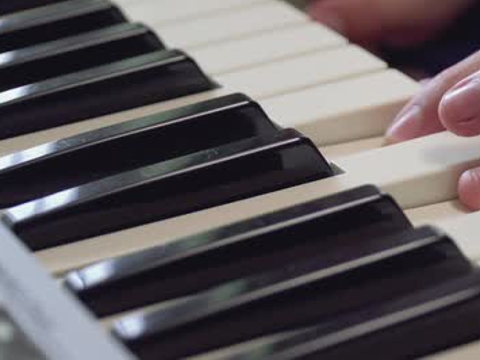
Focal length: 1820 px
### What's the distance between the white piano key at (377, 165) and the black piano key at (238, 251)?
Best guess: 5.8 cm.

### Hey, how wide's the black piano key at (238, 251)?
1.2 cm or so.

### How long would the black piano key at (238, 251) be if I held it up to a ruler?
It's about 7.8 cm long.

